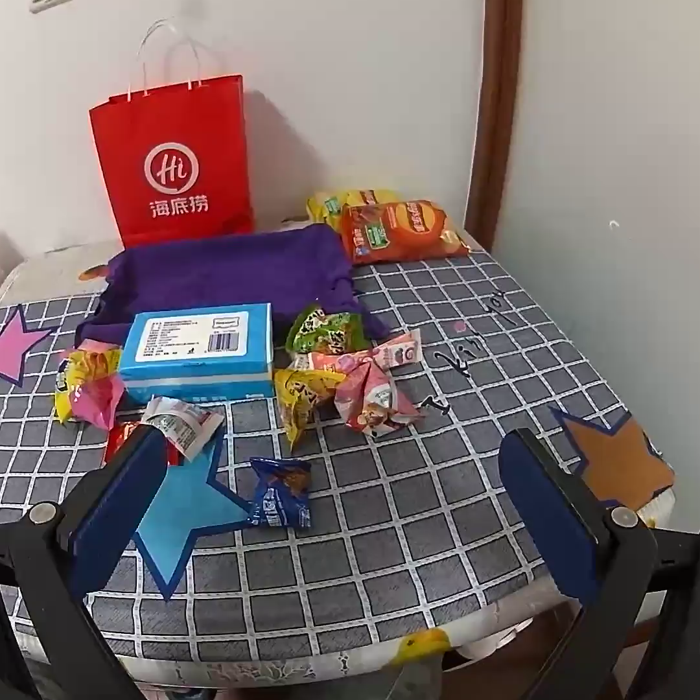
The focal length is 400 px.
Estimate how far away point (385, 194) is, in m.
0.701
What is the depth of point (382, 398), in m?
0.340
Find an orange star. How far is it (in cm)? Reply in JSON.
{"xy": [623, 470], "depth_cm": 29.8}
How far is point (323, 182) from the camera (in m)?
0.732
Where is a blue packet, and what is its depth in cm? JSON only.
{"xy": [280, 496], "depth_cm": 29.0}
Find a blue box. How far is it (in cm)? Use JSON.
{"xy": [194, 353], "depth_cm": 36.6}
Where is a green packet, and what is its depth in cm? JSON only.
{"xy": [324, 332], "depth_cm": 40.5}
